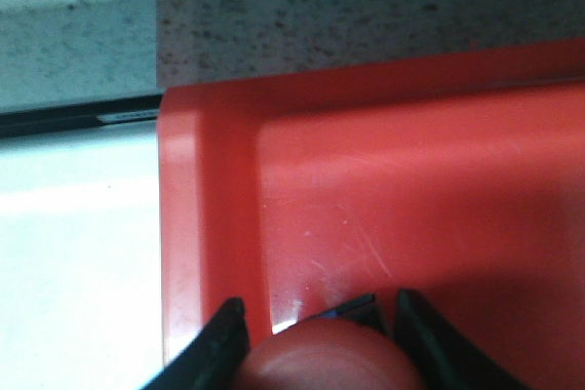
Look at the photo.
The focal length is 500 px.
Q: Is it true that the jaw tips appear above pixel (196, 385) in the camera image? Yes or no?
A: Yes
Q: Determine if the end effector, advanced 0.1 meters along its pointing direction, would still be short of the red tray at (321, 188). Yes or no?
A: No
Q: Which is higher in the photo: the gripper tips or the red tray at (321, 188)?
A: The red tray at (321, 188)
